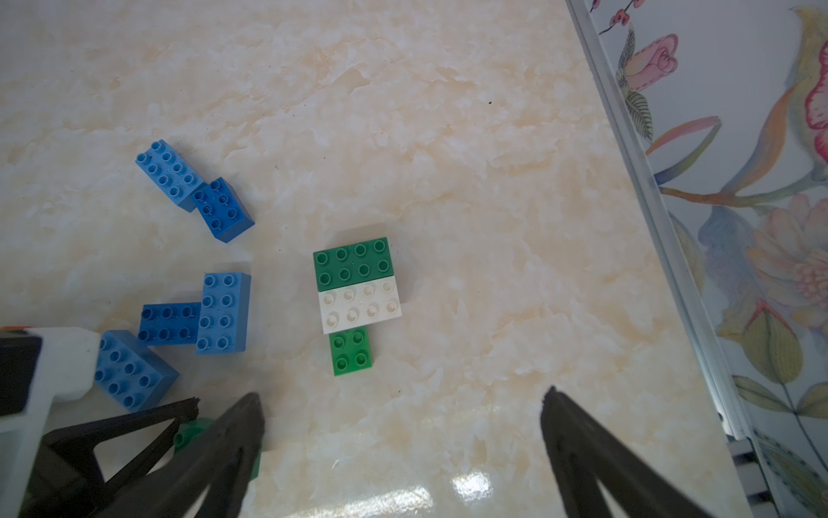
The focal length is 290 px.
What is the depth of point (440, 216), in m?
0.304
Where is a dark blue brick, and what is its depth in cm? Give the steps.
Location: (225, 214)
Edges: (206, 185), (237, 234)
Size in pixels = sqrt((237 - 206)**2 + (234 - 185)**2) = 58 px
True size ~ 5.3 cm
Distance = focal length * true size / size in pixels = 290 * 5.3 / 58 = 26.5 cm
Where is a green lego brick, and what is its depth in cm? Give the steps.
Location: (349, 265)
Edges: (315, 272), (390, 256)
Size in pixels = sqrt((390 - 315)**2 + (272 - 256)**2) = 77 px
True size ~ 6.4 cm
Distance = focal length * true size / size in pixels = 290 * 6.4 / 77 = 24.1 cm
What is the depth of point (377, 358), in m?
0.266
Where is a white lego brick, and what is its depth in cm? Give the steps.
Location: (366, 303)
Edges: (320, 313), (398, 295)
Size in pixels = sqrt((398 - 320)**2 + (313 - 295)**2) = 80 px
True size ~ 6.4 cm
Distance = focal length * true size / size in pixels = 290 * 6.4 / 80 = 23.2 cm
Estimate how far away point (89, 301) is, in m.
0.269
